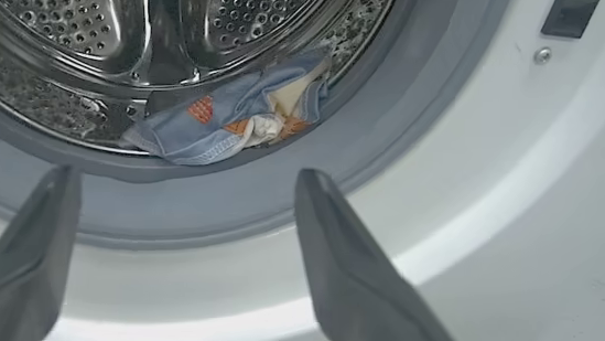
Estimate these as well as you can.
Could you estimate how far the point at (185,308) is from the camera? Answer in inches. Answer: around 14.2 in
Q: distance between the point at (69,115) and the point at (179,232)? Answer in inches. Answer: around 4.1 in
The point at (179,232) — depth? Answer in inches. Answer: around 12.6 in
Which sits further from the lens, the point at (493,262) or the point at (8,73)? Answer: the point at (493,262)
